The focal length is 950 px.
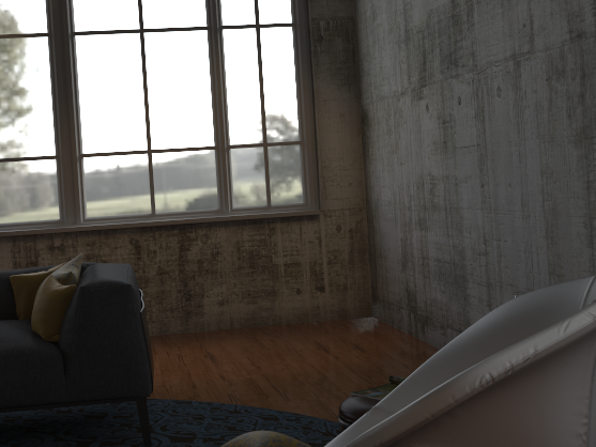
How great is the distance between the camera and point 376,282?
8254 millimetres

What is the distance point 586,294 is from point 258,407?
125 inches

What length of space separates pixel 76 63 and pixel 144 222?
58.0 inches

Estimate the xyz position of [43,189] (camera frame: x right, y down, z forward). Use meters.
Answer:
(-2.15, -0.28, 7.88)

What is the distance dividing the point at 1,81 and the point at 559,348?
22.1 ft

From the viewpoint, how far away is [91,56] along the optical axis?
7912 millimetres

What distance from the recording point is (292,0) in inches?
324

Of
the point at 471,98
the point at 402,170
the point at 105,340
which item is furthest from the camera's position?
the point at 402,170

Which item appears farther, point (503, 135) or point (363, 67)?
point (363, 67)

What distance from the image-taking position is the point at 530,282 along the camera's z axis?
5.31 m

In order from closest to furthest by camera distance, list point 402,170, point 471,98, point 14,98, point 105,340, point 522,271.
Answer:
point 105,340
point 522,271
point 471,98
point 402,170
point 14,98

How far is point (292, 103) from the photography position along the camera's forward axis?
8.28 m

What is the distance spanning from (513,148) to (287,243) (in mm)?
3210

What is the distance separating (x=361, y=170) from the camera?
27.5 feet

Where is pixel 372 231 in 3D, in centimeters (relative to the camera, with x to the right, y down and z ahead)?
(64, 7, 823)

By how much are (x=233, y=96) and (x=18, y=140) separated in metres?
1.87

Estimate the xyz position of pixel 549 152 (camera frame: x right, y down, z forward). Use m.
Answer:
(1.29, -0.37, 4.96)

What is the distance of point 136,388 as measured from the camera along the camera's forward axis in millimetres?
4634

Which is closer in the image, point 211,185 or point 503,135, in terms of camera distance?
point 503,135

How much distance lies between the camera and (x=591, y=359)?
205 centimetres

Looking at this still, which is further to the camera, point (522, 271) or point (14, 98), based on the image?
point (14, 98)

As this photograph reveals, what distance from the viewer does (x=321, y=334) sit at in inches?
303

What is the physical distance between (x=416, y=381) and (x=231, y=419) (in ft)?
8.47
